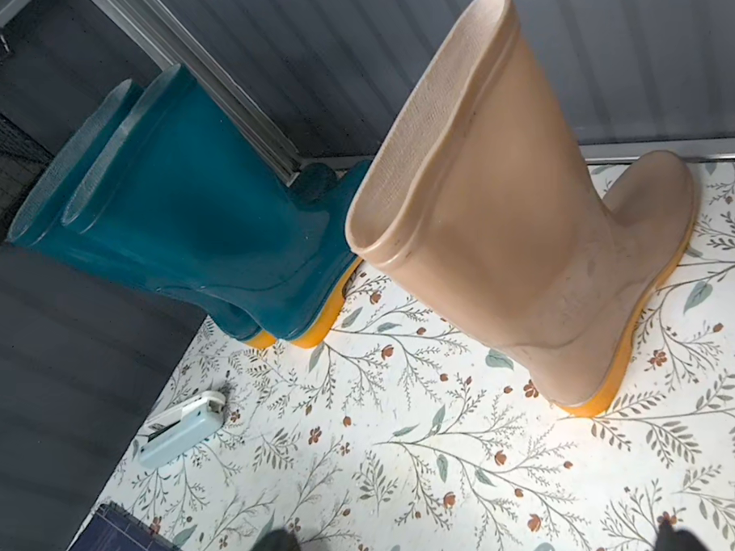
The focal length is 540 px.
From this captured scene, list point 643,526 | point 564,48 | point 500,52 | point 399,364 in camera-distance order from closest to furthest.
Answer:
point 500,52 < point 643,526 < point 564,48 < point 399,364

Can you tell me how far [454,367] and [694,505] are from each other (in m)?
0.235

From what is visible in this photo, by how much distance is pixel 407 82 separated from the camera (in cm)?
64.9

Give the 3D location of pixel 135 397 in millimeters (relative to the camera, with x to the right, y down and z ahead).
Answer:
(-297, 151, 825)

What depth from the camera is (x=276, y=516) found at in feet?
1.835

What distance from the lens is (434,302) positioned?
11.40 inches

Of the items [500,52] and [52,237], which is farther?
[52,237]

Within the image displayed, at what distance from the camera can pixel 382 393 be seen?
0.556 meters

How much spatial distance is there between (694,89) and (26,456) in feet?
2.724

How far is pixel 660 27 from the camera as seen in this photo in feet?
1.380

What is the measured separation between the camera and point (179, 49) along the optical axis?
0.796 m

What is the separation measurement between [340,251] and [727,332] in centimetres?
40.9

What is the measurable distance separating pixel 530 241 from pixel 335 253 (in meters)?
0.353

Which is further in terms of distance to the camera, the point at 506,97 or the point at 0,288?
the point at 0,288

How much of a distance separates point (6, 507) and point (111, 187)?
450 mm

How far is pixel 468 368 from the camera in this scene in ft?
1.665

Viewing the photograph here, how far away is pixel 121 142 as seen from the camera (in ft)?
1.637

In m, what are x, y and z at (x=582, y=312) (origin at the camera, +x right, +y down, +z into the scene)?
(0.148, 0.023, 0.352)

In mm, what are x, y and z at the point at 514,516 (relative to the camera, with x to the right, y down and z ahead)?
(116, 174, 414)

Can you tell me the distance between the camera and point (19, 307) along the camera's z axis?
2.381 feet

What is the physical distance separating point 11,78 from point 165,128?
30.5 cm

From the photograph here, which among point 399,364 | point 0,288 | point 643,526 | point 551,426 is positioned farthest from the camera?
point 0,288
